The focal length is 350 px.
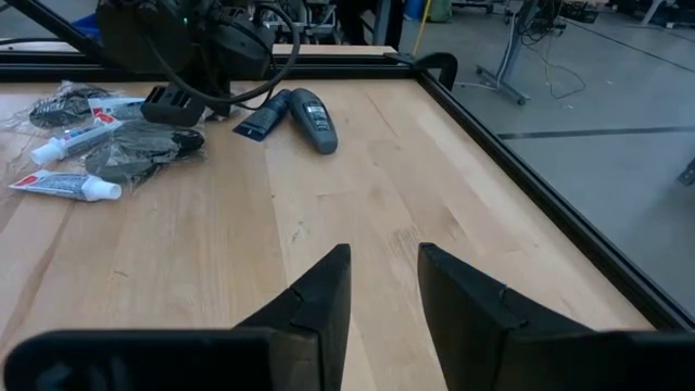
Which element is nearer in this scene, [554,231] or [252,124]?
[554,231]

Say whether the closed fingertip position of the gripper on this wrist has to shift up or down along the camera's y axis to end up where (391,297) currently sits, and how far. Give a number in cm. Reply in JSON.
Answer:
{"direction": "down", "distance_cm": 6.5}

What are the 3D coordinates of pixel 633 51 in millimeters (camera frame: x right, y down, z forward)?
(3353, -1723, 4095)

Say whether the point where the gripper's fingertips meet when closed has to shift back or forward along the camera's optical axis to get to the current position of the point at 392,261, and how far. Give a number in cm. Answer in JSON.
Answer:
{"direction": "forward", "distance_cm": 21.5}

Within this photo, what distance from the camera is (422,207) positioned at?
0.386 meters

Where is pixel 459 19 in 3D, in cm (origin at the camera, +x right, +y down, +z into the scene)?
(143.9, -233.1, 454.9)

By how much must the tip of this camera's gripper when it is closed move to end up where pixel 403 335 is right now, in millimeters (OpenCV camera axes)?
(31, 88, 161)

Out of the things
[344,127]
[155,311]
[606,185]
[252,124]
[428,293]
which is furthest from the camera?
[606,185]

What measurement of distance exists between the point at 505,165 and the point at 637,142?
2710 mm

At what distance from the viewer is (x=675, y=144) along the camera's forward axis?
8.059ft

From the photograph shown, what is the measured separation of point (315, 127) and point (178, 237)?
20.8 centimetres

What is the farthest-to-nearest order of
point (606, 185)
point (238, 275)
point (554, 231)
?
point (606, 185)
point (554, 231)
point (238, 275)

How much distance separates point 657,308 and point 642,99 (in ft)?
12.180

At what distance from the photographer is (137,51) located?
29.2 cm

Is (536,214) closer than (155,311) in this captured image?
No

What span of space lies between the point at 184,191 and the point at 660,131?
340.7 centimetres

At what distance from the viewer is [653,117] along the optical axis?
276.6 cm

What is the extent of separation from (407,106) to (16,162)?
1.667 feet

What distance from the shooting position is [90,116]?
436mm

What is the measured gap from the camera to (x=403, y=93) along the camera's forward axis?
0.614 metres

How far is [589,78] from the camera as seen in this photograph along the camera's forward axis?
3326 mm

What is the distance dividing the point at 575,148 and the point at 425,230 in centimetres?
240.9

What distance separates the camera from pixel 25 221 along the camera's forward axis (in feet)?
1.032

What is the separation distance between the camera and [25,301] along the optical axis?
0.847 ft

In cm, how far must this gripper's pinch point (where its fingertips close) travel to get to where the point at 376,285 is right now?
20.2

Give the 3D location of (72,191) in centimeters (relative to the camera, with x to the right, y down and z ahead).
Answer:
(-26.8, -0.6, 33.4)

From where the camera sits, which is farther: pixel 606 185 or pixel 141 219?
pixel 606 185
